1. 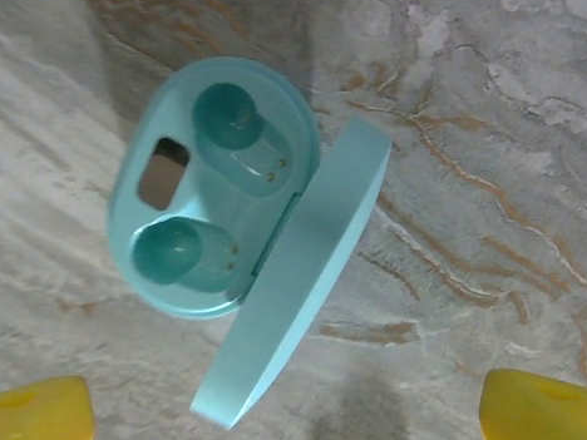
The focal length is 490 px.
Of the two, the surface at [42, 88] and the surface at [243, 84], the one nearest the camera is the surface at [243, 84].
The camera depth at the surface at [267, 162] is 11 cm.
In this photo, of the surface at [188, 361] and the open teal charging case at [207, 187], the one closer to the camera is the open teal charging case at [207, 187].
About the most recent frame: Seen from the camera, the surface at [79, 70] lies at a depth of 12 cm.
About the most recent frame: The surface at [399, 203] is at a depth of 12 cm.
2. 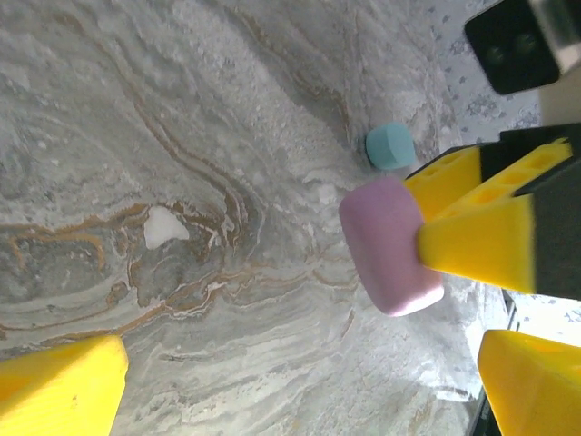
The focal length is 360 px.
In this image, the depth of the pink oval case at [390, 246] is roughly 13 cm.
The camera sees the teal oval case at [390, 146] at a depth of 31 cm.
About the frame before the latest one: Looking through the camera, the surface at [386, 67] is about 11 cm away.
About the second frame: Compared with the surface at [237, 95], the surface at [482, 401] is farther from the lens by 22 cm.
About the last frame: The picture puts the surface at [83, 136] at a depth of 14 cm.
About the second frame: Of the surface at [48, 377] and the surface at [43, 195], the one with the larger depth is the surface at [43, 195].
